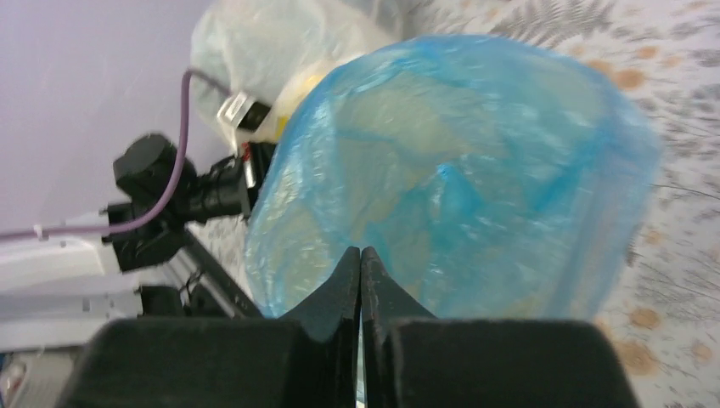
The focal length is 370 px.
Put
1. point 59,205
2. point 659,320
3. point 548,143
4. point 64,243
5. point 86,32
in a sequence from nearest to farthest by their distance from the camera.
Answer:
point 548,143 < point 659,320 < point 64,243 < point 86,32 < point 59,205

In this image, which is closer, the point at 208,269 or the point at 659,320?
the point at 659,320

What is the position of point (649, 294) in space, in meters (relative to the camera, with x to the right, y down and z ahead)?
(0.277, 0.084, 0.352)

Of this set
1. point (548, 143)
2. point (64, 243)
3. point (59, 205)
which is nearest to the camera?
point (548, 143)

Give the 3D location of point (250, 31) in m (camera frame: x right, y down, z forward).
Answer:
(-0.132, -0.206, 0.425)

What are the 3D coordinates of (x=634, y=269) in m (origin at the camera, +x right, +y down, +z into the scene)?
(0.272, 0.061, 0.364)

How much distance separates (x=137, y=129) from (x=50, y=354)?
0.468 meters

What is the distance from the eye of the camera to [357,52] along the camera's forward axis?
0.360m

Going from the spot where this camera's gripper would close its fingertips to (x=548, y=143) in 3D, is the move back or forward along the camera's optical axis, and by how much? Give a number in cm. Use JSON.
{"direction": "forward", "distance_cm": 3.6}

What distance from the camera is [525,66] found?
20.0 centimetres

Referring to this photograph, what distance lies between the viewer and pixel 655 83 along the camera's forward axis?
0.410 m

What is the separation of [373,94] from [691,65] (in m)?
0.387

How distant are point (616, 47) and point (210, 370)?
56.7 centimetres

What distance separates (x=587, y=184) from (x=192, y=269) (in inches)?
29.07

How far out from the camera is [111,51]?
0.633m

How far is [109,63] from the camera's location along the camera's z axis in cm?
63.7

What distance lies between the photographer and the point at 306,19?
373 mm

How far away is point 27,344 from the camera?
0.435 metres

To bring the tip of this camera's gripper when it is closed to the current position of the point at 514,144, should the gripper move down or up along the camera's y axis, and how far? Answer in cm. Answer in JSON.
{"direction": "up", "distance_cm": 5.3}

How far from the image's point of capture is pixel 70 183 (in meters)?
0.671

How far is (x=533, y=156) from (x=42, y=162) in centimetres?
78.2

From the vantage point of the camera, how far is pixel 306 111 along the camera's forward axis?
0.274m

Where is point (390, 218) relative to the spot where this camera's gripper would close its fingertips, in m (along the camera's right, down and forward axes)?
(0.019, -0.012, 0.096)

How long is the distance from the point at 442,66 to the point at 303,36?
19.9cm

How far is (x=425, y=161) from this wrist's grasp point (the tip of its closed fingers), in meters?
0.109

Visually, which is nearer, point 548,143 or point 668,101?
point 548,143

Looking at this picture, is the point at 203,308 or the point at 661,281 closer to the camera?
the point at 661,281
